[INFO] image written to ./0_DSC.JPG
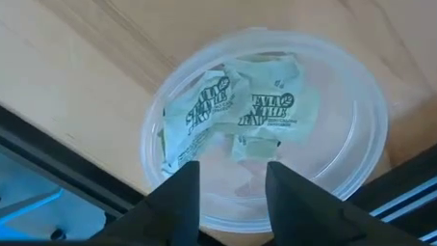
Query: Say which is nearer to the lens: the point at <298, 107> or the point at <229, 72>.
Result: point at <229, 72>
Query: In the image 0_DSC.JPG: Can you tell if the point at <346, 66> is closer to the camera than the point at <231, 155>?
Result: yes
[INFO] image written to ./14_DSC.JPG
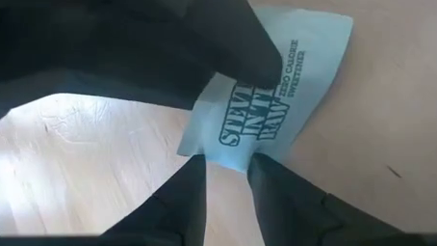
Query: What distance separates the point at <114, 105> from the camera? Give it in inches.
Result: 6.0
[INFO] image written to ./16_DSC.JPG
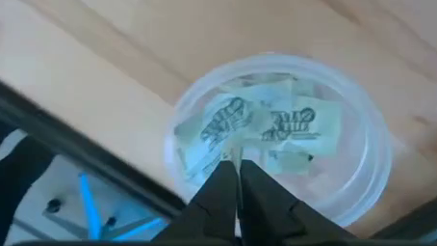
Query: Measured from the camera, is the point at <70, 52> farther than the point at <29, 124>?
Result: no
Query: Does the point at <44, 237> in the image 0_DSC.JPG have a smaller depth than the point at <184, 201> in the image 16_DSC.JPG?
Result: no
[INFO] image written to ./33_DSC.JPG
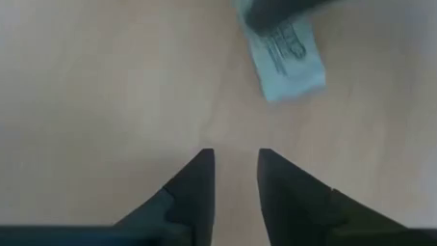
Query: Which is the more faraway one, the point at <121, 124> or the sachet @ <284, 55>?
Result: sachet @ <284, 55>
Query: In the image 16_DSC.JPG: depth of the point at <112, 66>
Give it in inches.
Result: 7.8
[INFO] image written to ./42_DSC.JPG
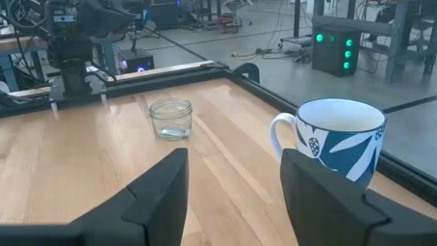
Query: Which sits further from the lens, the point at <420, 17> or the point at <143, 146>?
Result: point at <420, 17>
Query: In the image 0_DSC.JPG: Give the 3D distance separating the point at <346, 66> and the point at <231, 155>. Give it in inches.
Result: 3.6
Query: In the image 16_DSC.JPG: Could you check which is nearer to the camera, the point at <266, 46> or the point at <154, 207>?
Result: point at <266, 46>
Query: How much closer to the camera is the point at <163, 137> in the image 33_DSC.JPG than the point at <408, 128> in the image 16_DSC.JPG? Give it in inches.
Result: 2.2
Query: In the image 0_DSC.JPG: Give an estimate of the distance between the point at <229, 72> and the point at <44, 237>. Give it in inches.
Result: 64.8
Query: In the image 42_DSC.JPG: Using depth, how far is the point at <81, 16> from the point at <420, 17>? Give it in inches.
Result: 144.6
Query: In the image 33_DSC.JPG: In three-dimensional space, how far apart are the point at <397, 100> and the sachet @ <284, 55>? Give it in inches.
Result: 2.9
